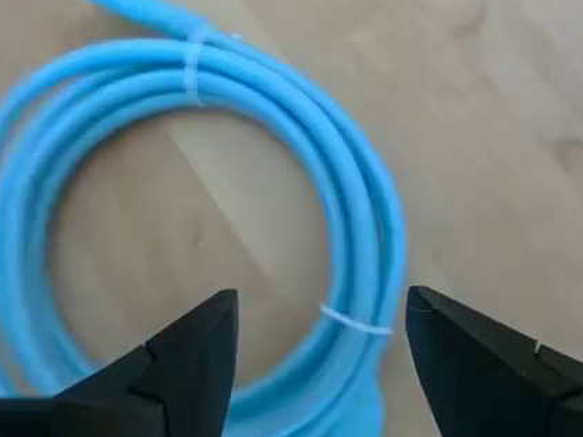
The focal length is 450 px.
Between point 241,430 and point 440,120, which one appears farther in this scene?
point 440,120

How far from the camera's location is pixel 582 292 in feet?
0.45

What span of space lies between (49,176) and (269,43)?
3.50 inches

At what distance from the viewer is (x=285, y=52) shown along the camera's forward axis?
15.9 cm

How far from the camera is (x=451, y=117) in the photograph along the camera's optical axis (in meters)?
0.15

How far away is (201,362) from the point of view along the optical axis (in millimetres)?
72

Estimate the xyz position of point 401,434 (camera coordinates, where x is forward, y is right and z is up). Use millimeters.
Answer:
(138, 34, -67)

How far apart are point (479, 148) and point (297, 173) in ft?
0.20

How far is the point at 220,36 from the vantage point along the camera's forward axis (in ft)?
0.48

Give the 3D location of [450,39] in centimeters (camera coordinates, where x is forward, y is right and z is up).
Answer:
(15.3, 5.3, 6.0)

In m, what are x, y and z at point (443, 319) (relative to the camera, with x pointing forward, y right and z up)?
(0.087, 0.029, -0.019)

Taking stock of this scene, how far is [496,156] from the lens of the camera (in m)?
0.15

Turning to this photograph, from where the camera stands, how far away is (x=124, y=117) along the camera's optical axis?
0.505ft

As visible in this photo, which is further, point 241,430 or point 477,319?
point 241,430

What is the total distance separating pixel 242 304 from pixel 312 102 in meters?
0.07

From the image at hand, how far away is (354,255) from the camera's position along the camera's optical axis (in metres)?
0.14

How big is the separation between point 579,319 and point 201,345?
0.12 m

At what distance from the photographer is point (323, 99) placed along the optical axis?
14.4cm

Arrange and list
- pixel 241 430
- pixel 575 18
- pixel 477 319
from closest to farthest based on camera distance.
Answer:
pixel 477 319, pixel 241 430, pixel 575 18

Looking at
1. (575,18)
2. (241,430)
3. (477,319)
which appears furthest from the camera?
(575,18)

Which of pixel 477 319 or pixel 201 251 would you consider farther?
pixel 201 251

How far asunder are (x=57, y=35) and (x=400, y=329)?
6.48 inches

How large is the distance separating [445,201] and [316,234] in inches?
1.69
